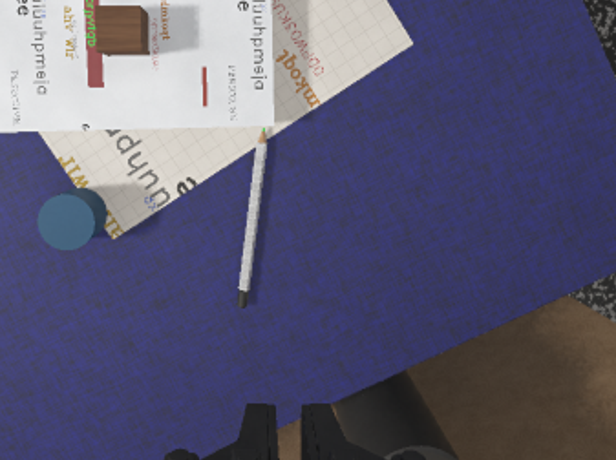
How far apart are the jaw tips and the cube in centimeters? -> 29.6 centimetres
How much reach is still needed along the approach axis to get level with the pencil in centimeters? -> 28.9 centimetres
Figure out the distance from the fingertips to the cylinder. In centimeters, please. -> 29.6 centimetres
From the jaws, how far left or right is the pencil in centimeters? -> left by 1.0 centimetres
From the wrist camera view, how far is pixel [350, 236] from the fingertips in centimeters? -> 30.6 centimetres
